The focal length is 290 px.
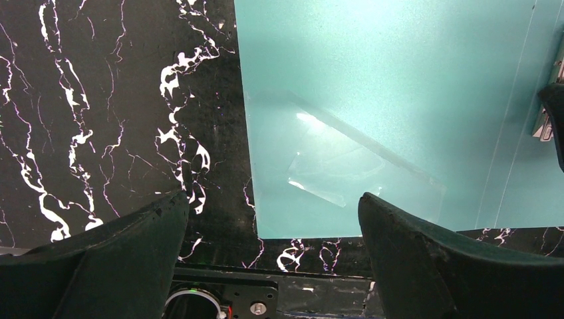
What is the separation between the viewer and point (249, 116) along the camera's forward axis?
259mm

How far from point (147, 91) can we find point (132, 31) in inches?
1.90

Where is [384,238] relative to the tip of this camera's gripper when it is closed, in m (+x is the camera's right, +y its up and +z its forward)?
(0.045, -0.013, -0.036)

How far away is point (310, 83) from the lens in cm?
24.6

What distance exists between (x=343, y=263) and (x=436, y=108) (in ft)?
0.628

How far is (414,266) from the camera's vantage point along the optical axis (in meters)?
0.089

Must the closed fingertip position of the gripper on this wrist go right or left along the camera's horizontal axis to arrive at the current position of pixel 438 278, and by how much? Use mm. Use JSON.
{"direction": "right", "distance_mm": 46}

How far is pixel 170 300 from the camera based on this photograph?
1.070ft

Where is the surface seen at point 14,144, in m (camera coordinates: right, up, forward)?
(-0.250, 0.017, 0.271)

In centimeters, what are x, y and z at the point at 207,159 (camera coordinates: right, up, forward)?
(-6.7, 0.2, 27.6)

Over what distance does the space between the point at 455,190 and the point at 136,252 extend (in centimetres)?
29.7

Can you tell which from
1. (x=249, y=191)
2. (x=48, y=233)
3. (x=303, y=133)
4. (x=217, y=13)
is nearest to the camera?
(x=217, y=13)

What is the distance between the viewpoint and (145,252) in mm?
102

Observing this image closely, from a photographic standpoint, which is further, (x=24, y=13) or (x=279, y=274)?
(x=279, y=274)

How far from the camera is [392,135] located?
26.4 centimetres

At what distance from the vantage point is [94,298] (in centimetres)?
7.3

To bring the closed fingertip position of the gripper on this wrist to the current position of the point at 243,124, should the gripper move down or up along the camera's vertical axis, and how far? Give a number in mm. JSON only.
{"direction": "up", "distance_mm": 52}

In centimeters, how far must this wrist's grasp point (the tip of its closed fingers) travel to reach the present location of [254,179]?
13.6

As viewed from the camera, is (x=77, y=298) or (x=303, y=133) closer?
(x=77, y=298)

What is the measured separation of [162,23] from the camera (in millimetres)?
228

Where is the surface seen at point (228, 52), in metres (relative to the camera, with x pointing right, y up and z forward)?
(-0.040, 0.090, 0.237)

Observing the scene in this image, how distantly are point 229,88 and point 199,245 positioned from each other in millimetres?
177

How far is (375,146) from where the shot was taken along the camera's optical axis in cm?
26.9

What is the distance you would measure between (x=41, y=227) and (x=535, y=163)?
514 millimetres

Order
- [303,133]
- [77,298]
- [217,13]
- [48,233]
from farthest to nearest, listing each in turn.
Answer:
[48,233], [303,133], [217,13], [77,298]

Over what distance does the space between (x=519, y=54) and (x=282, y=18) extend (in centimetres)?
19.8

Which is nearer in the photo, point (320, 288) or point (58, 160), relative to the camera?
point (58, 160)
